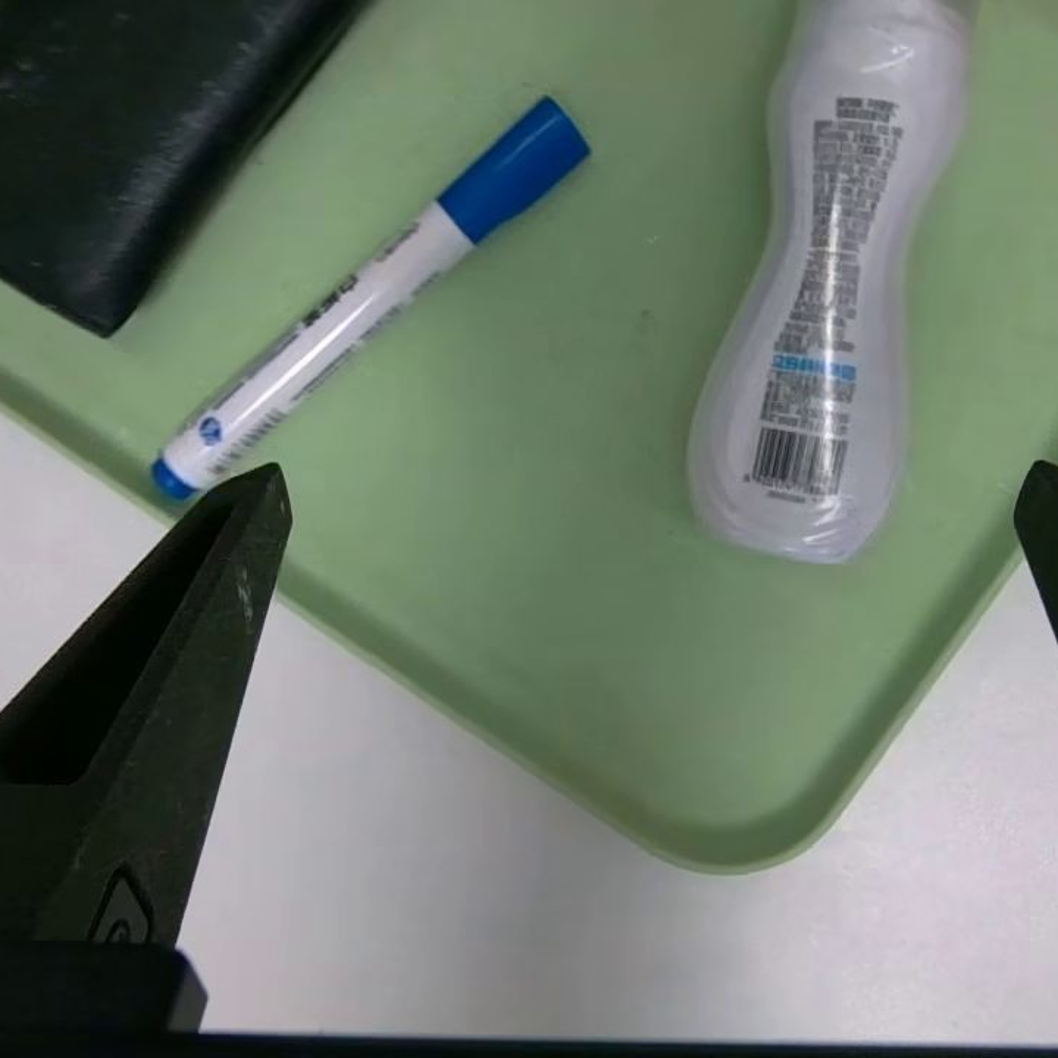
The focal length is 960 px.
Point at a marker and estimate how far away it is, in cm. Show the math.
Pixel: (531, 159)
Endpoints: (163, 492), (571, 122)
Size in pixels = sqrt((571 - 163)^2 + (492 - 122)^2) = 551 px
Physical size: about 14.2 cm
Distance = focal length * physical size / size in pixels = 960 * 14.2 / 551 = 24.7 cm
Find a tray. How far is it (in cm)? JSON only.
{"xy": [694, 673], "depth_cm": 25.1}
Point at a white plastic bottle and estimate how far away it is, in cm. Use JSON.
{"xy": [798, 431], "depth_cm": 20.7}
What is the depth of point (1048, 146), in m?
0.230
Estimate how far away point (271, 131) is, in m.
0.258
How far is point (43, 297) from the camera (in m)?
0.235
